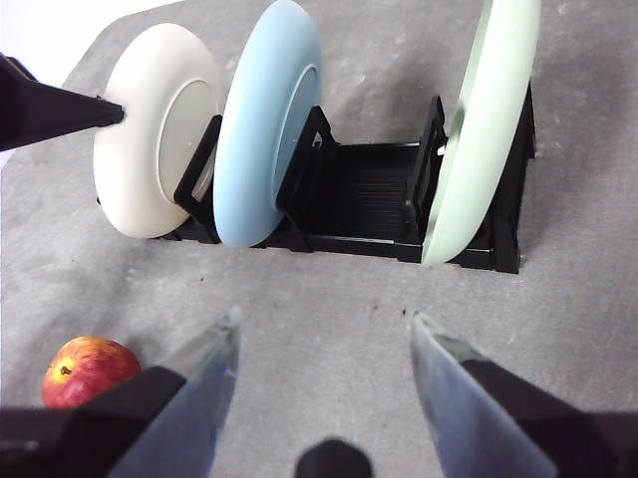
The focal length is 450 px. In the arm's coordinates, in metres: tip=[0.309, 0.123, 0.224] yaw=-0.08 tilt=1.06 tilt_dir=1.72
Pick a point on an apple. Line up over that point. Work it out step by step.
Apple: pixel (87, 369)
Spot straight below the gripper: (444, 462)
Offset right in the image ~ -0.276 m
Offset up in the image ~ 0.076 m
Image right, in the arm's axes = (cos(yaw), sin(yaw)) = (cos(-0.08), sin(-0.08)) = (0.997, -0.080)
Image up, in the arm's axes = (-sin(yaw), cos(yaw)) = (0.080, 0.997)
Move = offset right * image right + offset up * image up = -0.276 * (0.997, -0.080) + 0.076 * (0.080, 0.997) = (-0.269, 0.098) m
New position = tip + move = (0.309, 0.123) + (-0.269, 0.098) = (0.040, 0.221) m
Distance to move = sqrt((-0.269)**2 + 0.098**2) = 0.286 m
Already lined up (within 0.02 m)? 0.286 >= 0.02, so no
